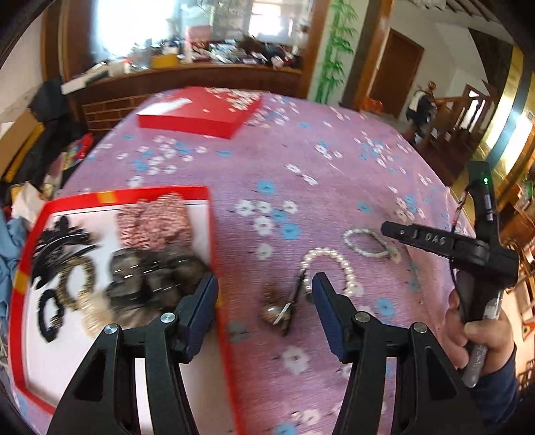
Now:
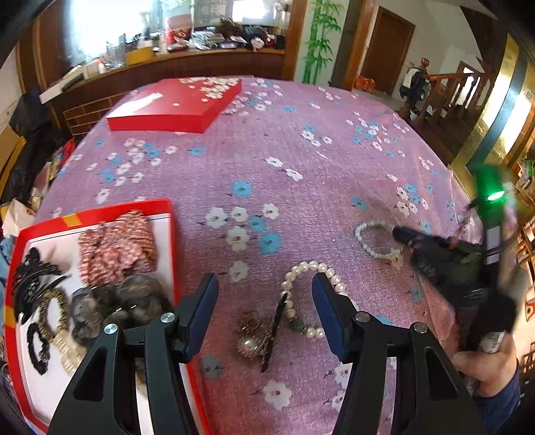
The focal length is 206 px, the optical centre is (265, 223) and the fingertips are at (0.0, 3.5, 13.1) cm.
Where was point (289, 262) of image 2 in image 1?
[306, 247]
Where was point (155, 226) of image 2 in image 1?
[191, 209]
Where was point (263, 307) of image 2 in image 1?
[285, 281]
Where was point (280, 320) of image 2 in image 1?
[298, 293]
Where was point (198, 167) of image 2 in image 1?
[227, 166]
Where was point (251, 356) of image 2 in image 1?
[274, 322]
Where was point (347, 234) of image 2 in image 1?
[354, 230]
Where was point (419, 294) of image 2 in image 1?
[415, 285]
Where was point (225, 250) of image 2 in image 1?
[253, 234]
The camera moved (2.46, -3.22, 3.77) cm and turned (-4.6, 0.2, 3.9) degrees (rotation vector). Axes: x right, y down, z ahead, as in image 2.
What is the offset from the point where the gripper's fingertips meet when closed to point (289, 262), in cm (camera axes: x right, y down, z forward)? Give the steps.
Match in image 1: (306, 247)
Lens distortion: small
Corrected for the turn = (306, 247) rotated by (4.6, -0.2, -3.9) degrees = (306, 228)
Parallax in y = 228 - 262 = -34 px
Pixels from centre = 228 - 223 = 5 px
Depth = (focal length * move down - pixels from centre * move ahead) / parallax = (206 * (-3.22) - 5 * 3.77) / (-34) = (-663.32 - 18.85) / (-34) = -682.17 / (-34) = 20.1 cm
Right of the camera = (x - centre x) * depth / focal length = (289 - 265) * 20.1 / 206 = 2.3 cm
Down from the camera = (y - centre y) * depth / focal length = (262 - 223) * 20.1 / 206 = 3.8 cm
From the fingertips = (right, down, depth) - fingertips = (2.3, 3.8, 20.1) - (0.0, 3.5, 13.1) = (2.3, 0.3, 7.0) cm
If I closed now, would that point be between the fingertips? no
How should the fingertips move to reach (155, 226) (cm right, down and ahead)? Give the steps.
Match in image 1: (191, 209)
Lens distortion: too large to triangulate
Depth by eye ≈ 19.6 cm
Right of the camera ≈ -11.7 cm
Down from the camera ≈ 0.3 cm
From the fingertips = (right, down, depth) - fingertips = (-11.7, 0.3, 19.6) - (0.0, 3.5, 13.1) = (-11.7, -3.2, 6.5) cm
If I closed now, would that point be between the fingertips? no
